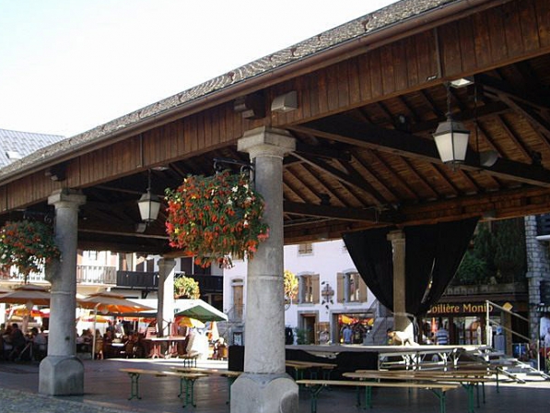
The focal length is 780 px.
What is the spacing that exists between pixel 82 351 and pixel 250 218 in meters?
17.0

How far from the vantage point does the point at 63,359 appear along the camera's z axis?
39.9 ft

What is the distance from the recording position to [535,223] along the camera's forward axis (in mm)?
27317

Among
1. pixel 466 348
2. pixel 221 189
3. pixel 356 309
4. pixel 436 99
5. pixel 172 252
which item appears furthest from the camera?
pixel 356 309

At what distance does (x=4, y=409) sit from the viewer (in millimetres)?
10491

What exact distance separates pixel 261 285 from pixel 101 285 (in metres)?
33.8

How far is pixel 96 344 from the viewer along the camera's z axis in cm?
2367

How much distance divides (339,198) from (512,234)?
14319 mm

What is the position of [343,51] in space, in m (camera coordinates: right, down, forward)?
(0.62, -1.42, 7.11)

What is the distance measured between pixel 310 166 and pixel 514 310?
52.5ft

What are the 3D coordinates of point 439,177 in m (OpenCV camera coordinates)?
(2.87, -0.51, 13.60)

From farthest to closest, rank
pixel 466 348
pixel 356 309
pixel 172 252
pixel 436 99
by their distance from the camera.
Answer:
pixel 356 309 → pixel 172 252 → pixel 466 348 → pixel 436 99

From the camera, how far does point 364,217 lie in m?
15.1

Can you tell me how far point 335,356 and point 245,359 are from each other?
4.97 metres

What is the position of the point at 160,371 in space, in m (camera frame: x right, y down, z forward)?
(-1.71, 2.46, 11.69)

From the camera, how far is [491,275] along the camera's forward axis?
28279 millimetres

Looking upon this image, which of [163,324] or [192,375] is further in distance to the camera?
[163,324]

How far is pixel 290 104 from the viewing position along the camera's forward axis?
8406mm

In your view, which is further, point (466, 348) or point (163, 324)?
point (163, 324)

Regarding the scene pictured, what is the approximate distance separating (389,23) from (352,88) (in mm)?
1287

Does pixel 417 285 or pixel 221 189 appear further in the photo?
pixel 417 285

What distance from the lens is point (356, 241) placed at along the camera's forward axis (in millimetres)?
16771

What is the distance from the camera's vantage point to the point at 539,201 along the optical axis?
13293 mm
